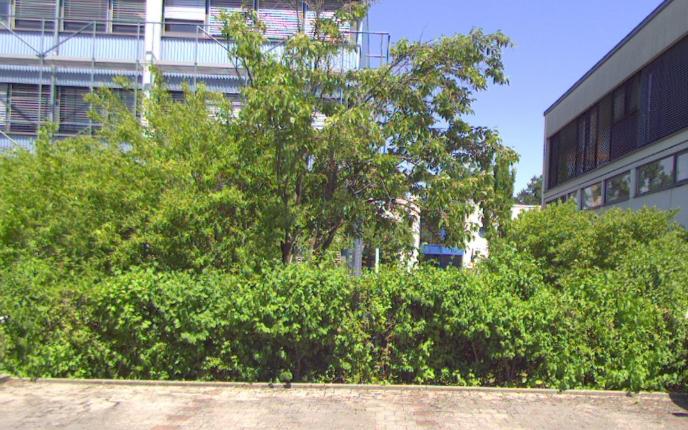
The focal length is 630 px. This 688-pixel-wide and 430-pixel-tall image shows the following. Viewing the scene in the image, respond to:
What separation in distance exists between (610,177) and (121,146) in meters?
19.2

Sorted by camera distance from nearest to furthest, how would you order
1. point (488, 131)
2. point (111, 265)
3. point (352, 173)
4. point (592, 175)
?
point (111, 265) < point (352, 173) < point (488, 131) < point (592, 175)

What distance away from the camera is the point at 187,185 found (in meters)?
8.74

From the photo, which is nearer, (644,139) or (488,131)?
(488,131)

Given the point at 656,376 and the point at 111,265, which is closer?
the point at 656,376

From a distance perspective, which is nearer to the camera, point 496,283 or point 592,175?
point 496,283

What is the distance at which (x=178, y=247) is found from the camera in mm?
8416

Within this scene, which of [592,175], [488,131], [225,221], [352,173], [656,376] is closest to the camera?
[656,376]

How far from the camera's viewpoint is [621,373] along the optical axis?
746 centimetres

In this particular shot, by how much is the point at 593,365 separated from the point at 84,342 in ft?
21.3

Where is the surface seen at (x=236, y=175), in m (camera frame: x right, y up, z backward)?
(-1.56, 0.55, -9.40)

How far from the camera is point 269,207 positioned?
8856 millimetres

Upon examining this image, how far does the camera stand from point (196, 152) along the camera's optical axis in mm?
8868

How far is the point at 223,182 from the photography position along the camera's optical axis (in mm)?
9537

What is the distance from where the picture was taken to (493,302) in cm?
754

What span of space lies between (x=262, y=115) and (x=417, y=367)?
3.72m

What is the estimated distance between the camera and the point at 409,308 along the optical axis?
7968 millimetres

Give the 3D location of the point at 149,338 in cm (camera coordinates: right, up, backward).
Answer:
(-244, -150, -801)

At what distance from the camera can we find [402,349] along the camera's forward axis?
781 cm

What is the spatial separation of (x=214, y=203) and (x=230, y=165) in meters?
0.78

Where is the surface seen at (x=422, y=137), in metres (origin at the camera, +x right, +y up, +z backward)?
(1.40, 1.32, -11.31)

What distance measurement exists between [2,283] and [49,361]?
1279mm

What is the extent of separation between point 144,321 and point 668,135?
15.9 m
